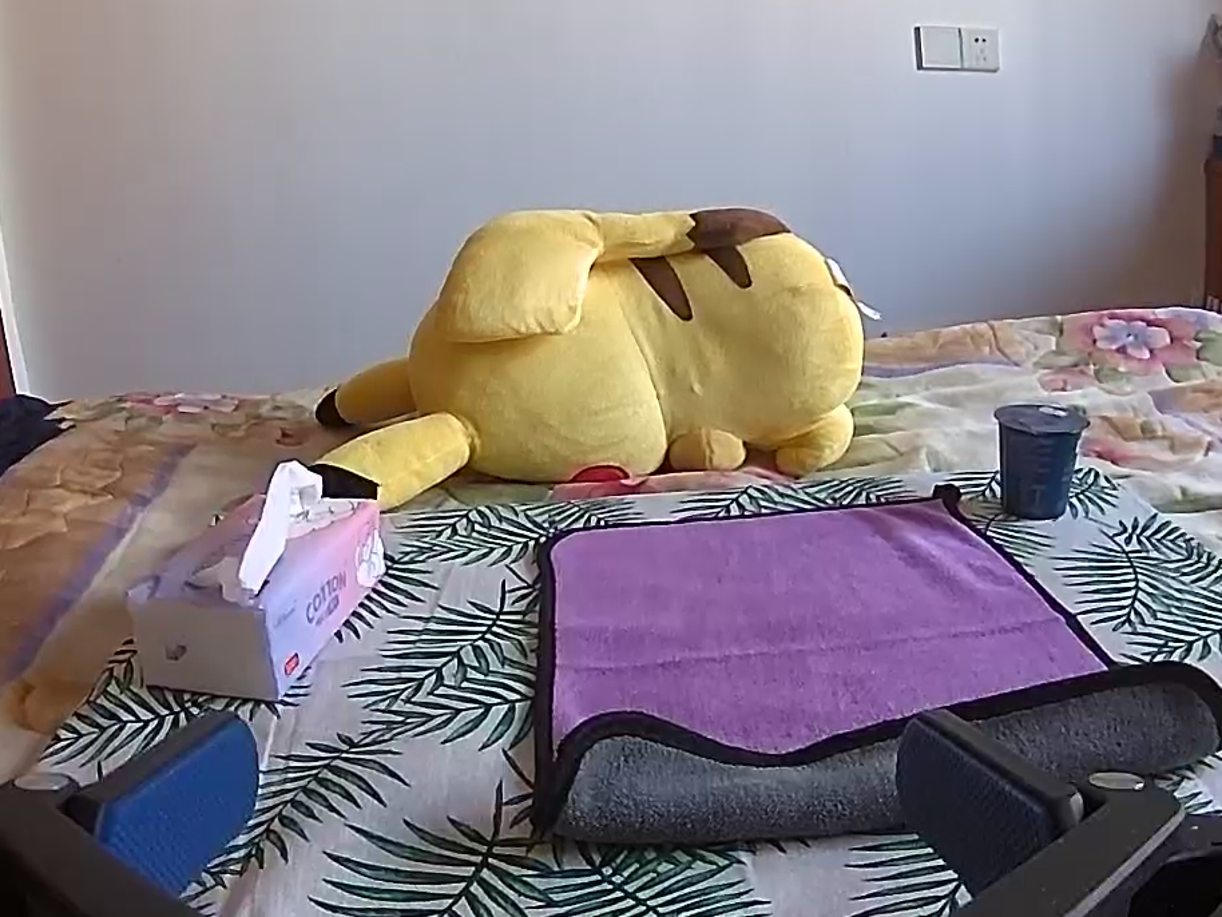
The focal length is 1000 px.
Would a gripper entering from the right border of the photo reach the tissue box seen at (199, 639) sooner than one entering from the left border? no
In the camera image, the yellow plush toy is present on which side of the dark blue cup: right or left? left
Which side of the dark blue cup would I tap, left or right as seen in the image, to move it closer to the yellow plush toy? right
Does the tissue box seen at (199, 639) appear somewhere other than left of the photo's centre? no
